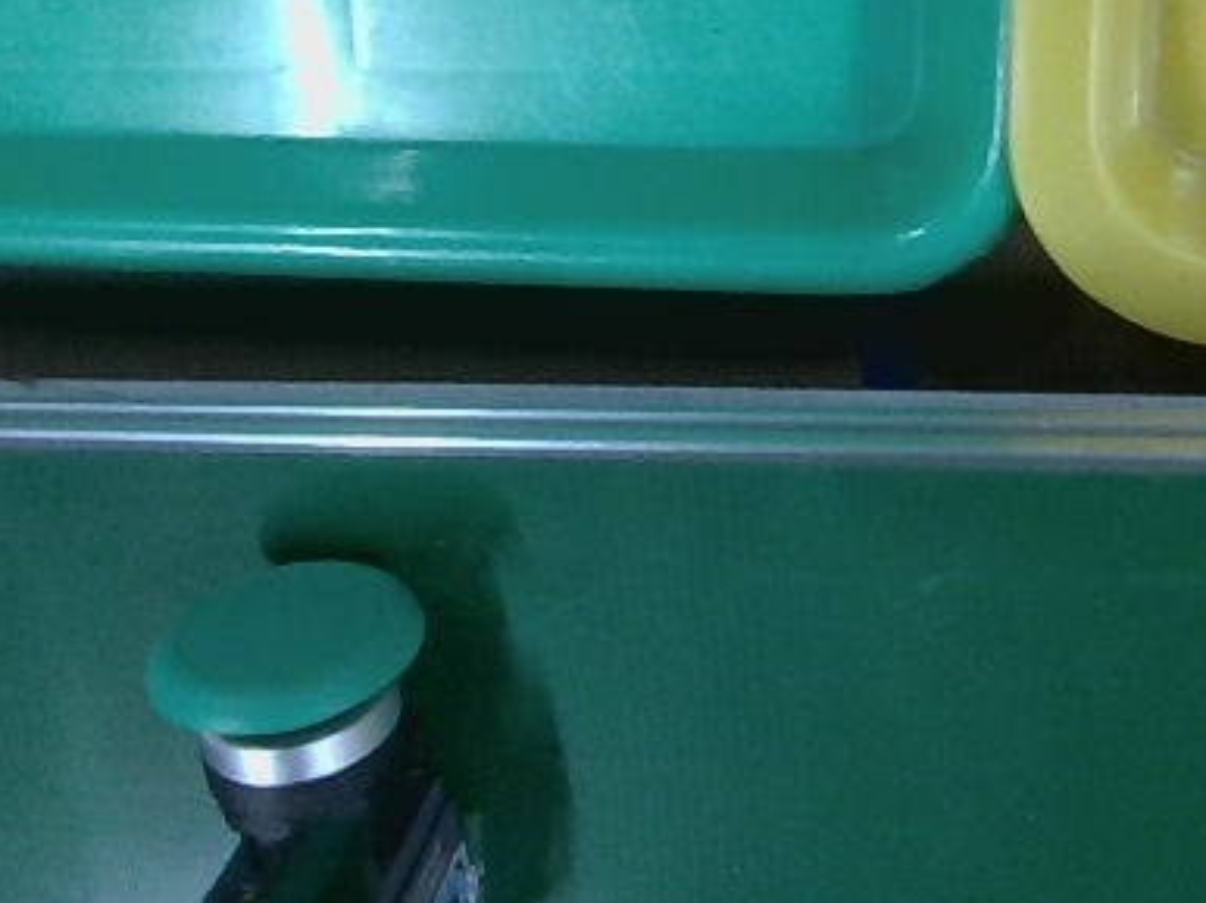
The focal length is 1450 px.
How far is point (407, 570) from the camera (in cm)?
22.2
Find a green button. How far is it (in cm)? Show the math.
Location: (307, 642)
Opposite edges: (159, 713), (405, 590)
Size in the image = √((405 - 159)² + (713 - 590)²) = 275 px
Physical size ≈ 3.9 cm
Distance from the camera = focal length × physical size / size in the image = 1450 × 3.9 / 275 = 20.6 cm
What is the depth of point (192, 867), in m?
0.244
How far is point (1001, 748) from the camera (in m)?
0.211
